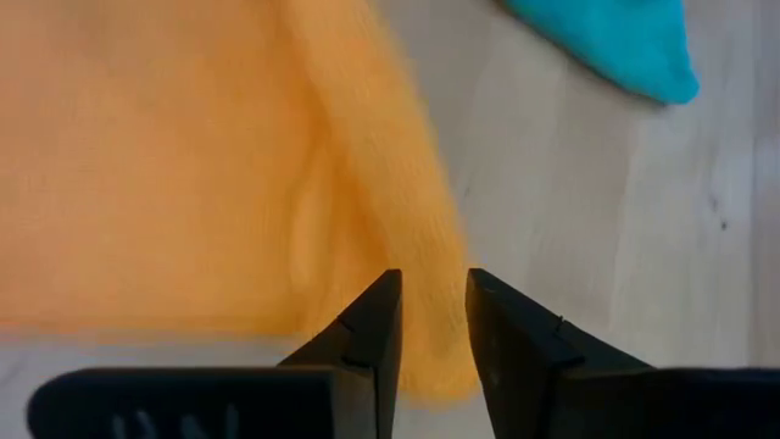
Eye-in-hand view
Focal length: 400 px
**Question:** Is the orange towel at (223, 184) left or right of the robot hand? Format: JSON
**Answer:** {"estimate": "left"}

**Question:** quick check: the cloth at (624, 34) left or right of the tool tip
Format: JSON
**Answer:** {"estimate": "right"}

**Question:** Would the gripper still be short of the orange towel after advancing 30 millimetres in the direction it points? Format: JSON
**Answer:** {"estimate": true}

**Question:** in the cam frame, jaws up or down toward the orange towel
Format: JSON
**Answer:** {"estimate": "up"}

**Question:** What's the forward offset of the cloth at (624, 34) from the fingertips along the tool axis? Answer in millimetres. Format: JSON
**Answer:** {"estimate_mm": 127}

